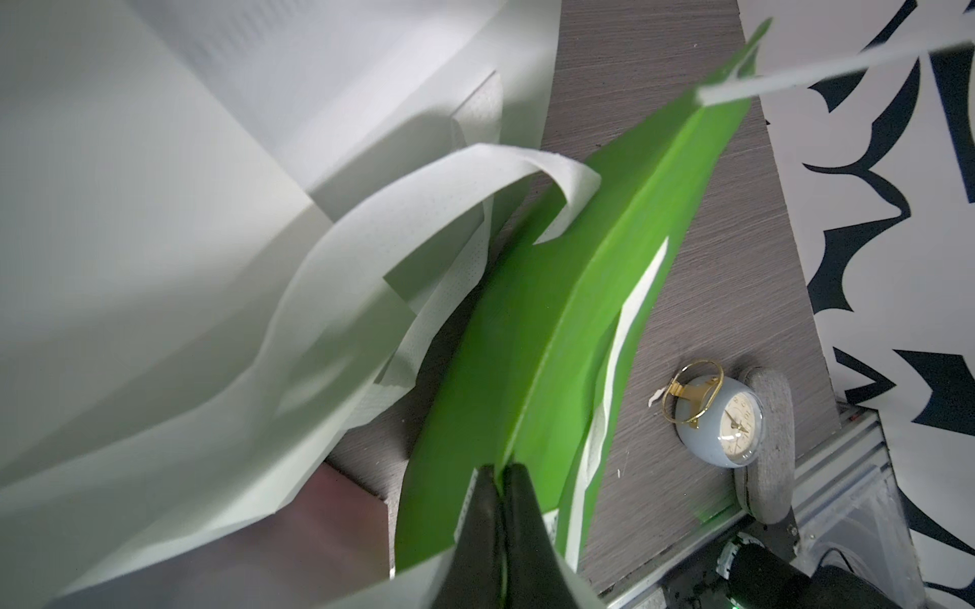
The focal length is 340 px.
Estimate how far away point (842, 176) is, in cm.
46.6
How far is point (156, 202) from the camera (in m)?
0.055
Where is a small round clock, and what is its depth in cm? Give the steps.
Pixel: (716, 417)
Edges: (689, 449), (741, 383)
Size in pixels = sqrt((741 - 689)^2 + (449 - 383)^2) = 84 px
Physical size ≈ 8.4 cm
Depth = focal length * physical size / size in pixels = 340 * 8.4 / 84 = 34.0 cm
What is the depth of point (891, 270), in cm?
44.5
